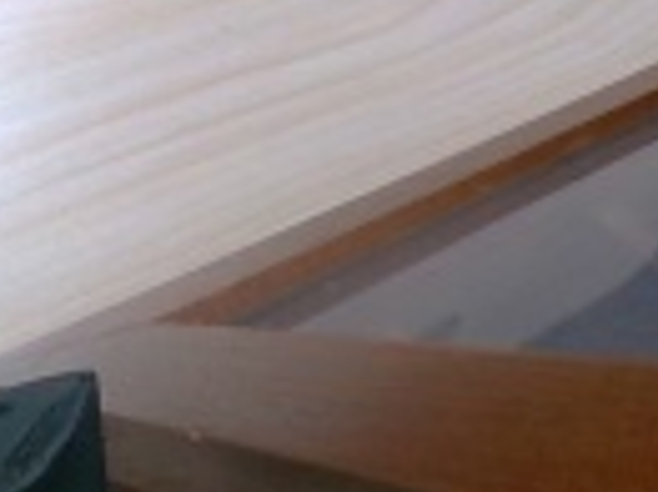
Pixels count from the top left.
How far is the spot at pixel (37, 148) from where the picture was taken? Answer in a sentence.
The spot at pixel (37, 148) sits about 11 inches away.
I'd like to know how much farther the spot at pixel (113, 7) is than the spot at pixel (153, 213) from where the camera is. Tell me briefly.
Approximately 2 inches.
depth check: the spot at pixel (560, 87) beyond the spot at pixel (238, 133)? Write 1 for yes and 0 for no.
1
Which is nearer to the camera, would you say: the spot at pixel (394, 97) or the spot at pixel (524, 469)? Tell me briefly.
the spot at pixel (524, 469)
